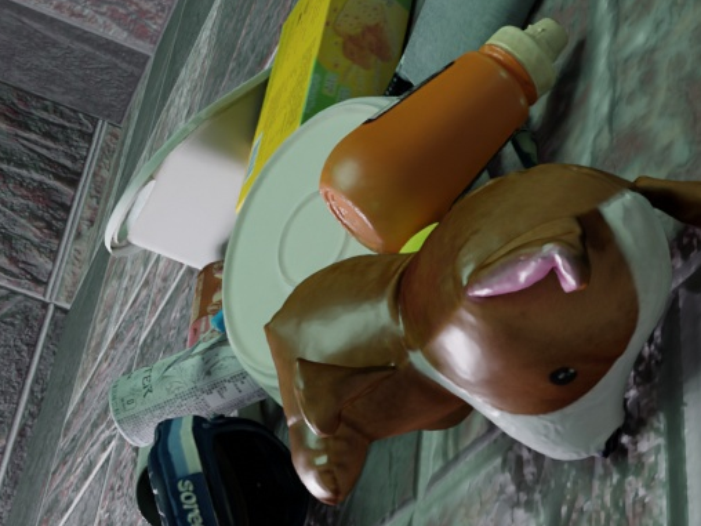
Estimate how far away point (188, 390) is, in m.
0.940
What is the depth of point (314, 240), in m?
0.733
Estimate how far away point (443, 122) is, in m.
0.617
